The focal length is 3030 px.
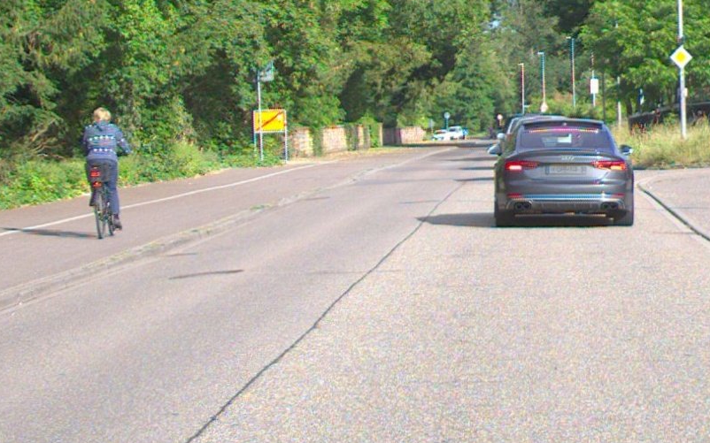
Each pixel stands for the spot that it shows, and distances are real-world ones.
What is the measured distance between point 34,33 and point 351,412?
4398cm

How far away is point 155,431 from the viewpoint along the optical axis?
14.6m

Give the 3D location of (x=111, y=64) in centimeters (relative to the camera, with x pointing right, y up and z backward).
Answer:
(-473, 306, -5937)

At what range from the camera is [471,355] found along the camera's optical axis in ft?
61.0

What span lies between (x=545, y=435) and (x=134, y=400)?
3.09m

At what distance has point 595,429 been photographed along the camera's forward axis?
14.2 metres

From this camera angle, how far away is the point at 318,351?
19204 mm

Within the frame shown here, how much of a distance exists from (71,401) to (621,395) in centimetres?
297

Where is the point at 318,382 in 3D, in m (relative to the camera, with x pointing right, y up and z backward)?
(-0.20, -0.89, -16.89)

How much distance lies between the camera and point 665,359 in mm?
17931

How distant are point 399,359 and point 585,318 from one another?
3.80m

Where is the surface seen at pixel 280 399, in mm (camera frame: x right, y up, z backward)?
(-386, -920, -15834)

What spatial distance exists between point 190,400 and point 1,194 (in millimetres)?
34010

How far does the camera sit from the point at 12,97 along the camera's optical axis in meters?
54.1

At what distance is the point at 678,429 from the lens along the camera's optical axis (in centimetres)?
1419

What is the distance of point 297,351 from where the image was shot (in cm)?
1942

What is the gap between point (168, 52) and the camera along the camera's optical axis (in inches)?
2556

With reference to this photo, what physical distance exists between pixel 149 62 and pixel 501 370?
153 ft
